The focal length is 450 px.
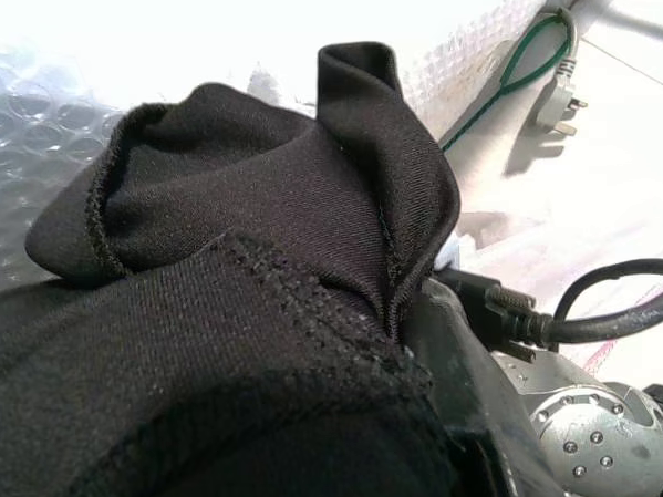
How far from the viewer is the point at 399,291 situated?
0.07m

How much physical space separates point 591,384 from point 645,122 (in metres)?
0.32

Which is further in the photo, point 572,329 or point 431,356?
point 572,329

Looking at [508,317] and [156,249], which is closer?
[156,249]

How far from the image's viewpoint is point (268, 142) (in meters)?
0.10

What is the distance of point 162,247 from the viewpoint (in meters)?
0.08

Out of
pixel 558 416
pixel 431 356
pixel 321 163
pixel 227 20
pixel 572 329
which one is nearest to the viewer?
pixel 431 356

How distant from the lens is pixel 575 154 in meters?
0.46

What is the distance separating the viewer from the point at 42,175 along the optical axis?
0.12 m

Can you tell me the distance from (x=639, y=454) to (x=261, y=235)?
0.21m

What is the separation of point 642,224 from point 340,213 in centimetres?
45.0

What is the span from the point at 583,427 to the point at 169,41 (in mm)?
225

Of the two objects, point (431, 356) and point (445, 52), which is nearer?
point (431, 356)

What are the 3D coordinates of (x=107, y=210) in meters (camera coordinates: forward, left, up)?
(0.081, 0.040, 0.007)

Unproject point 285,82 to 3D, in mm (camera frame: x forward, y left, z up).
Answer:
(181, 19, 67)

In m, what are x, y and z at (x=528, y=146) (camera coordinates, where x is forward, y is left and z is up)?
(0.482, -0.209, 0.109)

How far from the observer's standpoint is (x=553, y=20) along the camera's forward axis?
0.44m

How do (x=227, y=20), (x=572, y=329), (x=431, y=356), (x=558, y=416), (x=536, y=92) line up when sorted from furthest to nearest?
1. (x=536, y=92)
2. (x=558, y=416)
3. (x=227, y=20)
4. (x=572, y=329)
5. (x=431, y=356)

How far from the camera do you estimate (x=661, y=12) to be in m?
0.39

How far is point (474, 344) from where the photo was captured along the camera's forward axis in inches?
2.70

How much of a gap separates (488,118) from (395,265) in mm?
482

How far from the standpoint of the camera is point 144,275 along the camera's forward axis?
6.9cm
